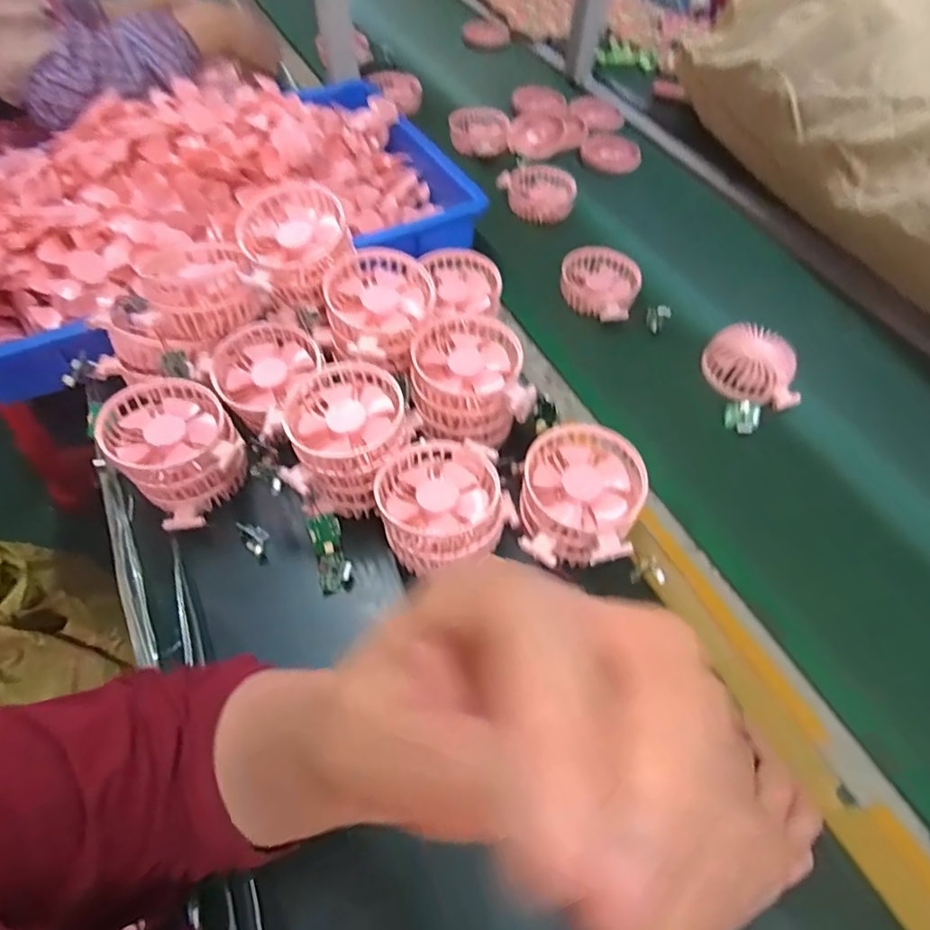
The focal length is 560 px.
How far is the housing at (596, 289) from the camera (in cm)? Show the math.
Opposite edges: (559, 283), (642, 283)
Real size ≈ 9.8 cm
Size in pixels = 642 − 559 = 83 px
Distance = focal length × real size / size in pixels = 560 × 9.8 / 83 = 66.1 cm
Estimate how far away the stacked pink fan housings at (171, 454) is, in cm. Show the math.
Opposite edges: (125, 388), (224, 501)
Real size ≈ 12.9 cm
Size in pixels = √((224 − 125)² + (501 − 388)²) = 150 px
Distance = focal length × real size / size in pixels = 560 × 12.9 / 150 = 48.2 cm
